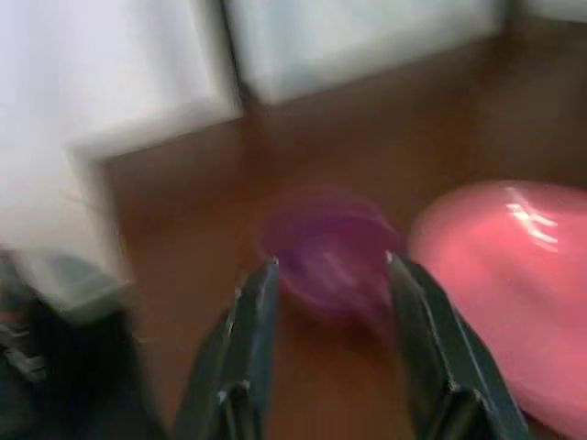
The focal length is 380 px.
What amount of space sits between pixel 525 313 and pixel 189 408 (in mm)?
261

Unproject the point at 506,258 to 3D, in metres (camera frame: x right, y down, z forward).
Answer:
(0.165, 0.030, 0.294)

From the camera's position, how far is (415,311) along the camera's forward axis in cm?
8.4

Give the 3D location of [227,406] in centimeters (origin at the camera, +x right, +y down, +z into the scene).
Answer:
(-1.2, 3.3, 6.6)

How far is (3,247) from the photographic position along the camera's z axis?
2.660 feet

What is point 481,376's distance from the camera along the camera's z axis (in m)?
0.068

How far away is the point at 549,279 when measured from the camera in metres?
0.276

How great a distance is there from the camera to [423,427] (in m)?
0.076

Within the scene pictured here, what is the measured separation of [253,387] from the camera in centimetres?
7.0

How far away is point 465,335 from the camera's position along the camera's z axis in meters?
0.075

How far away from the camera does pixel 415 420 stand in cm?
7.9

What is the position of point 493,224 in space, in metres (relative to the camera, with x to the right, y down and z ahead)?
(0.168, 0.004, 0.319)

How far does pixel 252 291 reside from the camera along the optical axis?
0.089m

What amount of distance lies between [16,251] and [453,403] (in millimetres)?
1000

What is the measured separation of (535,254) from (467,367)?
274mm
